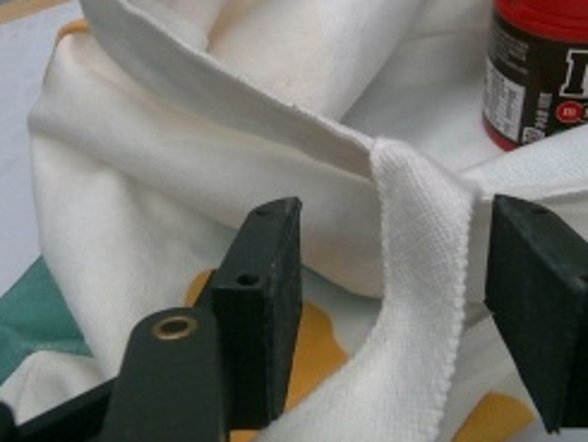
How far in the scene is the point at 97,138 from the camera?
0.168 meters

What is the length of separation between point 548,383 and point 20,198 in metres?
0.245

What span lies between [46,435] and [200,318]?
0.88 inches

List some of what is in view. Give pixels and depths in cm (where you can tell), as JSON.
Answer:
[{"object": "jar", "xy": [586, 30], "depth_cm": 15.6}, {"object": "white strap", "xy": [399, 399]}]

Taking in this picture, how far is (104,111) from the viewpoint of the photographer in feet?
0.545

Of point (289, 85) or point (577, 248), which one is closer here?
point (577, 248)

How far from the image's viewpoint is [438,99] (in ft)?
0.800

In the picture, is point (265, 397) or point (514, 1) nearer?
point (265, 397)

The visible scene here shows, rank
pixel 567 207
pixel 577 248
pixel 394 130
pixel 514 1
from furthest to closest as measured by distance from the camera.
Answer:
pixel 394 130 → pixel 514 1 → pixel 567 207 → pixel 577 248

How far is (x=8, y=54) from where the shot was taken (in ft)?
1.159

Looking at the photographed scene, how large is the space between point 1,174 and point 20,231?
4.8 centimetres

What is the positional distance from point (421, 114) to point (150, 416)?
21.0 cm

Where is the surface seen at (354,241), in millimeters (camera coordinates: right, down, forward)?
(17, 6, 143)

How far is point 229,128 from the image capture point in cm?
15.0

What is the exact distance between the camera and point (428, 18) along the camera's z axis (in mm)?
236

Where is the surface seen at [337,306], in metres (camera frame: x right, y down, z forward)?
(0.015, 0.029, 0.176)

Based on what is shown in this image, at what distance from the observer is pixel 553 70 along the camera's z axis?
169 millimetres

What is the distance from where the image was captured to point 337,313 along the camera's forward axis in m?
0.174
